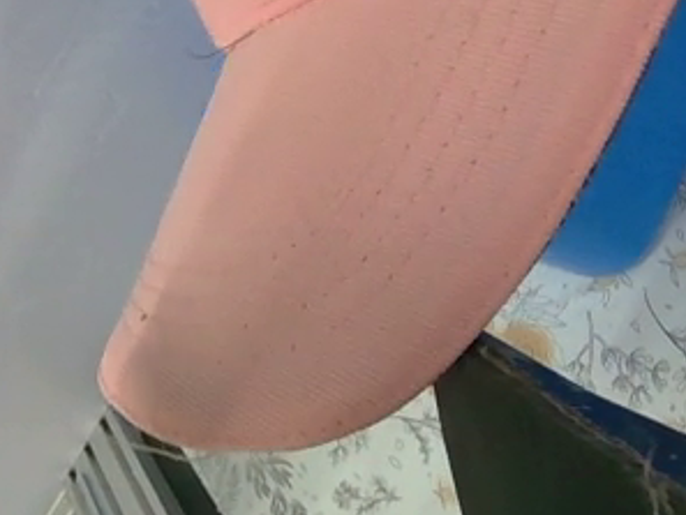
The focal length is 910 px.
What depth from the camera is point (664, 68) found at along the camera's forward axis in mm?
457

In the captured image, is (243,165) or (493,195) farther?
(243,165)

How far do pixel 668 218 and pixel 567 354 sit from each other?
9.2cm

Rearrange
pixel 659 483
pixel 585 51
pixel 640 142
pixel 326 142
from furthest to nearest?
pixel 640 142
pixel 326 142
pixel 585 51
pixel 659 483

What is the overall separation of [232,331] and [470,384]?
0.129ft

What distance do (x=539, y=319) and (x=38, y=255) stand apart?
15.35 inches

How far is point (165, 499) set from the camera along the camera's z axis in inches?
28.50

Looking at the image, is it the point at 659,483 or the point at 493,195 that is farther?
the point at 493,195

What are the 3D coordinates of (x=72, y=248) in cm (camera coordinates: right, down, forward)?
(-22.0, -0.7, 71.6)

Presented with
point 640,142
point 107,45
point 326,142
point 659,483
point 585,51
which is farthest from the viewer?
point 107,45

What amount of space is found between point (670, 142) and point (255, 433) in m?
0.401

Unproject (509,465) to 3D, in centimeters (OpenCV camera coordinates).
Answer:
(2.0, 2.6, 11.9)

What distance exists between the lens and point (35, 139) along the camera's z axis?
65.5cm

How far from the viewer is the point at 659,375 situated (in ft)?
1.621

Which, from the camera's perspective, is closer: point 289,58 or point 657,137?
point 289,58

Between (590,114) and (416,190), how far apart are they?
0.027 metres

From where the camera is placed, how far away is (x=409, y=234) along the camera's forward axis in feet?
0.451

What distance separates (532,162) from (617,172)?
348 mm

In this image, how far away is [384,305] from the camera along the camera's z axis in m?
0.141

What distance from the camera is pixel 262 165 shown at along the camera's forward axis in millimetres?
150

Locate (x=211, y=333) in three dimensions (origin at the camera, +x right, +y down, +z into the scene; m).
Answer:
(-0.022, 0.013, 0.151)

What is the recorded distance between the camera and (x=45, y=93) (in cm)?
64.2

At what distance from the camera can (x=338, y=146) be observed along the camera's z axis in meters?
0.144
